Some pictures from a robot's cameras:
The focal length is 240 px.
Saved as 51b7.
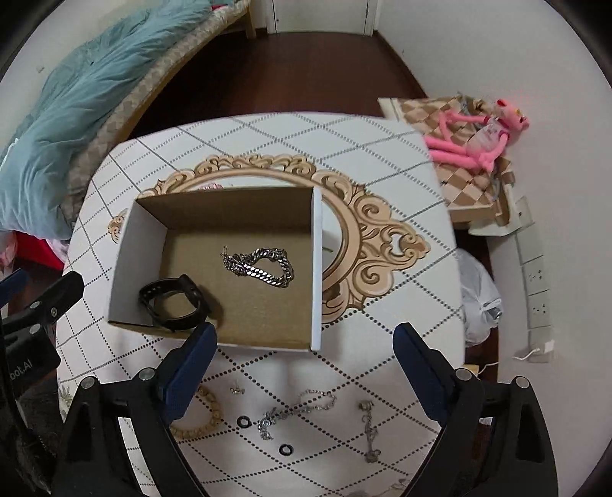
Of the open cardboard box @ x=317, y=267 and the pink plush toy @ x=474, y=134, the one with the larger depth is the pink plush toy.
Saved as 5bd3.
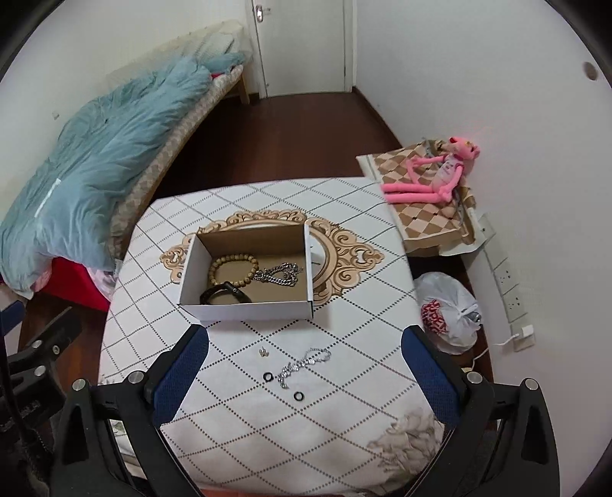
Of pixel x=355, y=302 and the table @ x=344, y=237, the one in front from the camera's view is pixel x=355, y=302.
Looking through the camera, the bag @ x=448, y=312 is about twenty-two inches away.
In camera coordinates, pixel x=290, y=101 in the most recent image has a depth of seventy-two inches.
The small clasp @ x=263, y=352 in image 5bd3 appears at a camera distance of twelve inches.
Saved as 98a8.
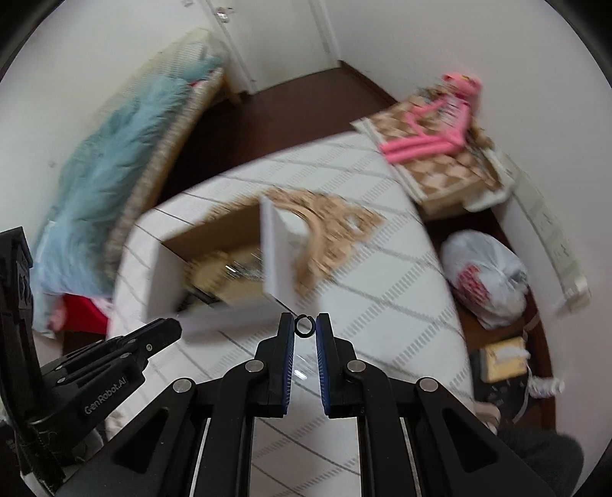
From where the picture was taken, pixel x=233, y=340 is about ten inches away.
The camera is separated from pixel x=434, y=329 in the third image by eight inches.
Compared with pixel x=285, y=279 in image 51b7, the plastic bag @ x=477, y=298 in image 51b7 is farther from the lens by ten inches.
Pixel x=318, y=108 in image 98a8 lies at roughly fifty-two inches from the camera.
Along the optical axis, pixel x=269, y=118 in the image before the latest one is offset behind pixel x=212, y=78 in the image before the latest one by twenty-three inches.
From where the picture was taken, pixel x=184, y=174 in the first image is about eleven inches away.
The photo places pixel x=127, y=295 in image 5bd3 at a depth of fourteen inches.
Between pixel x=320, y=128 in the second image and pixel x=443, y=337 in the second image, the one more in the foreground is pixel x=443, y=337 in the second image.
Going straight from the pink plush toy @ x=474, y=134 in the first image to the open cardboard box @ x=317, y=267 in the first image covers twenty-eight inches.
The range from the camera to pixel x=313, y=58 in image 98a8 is sixty-three inches.
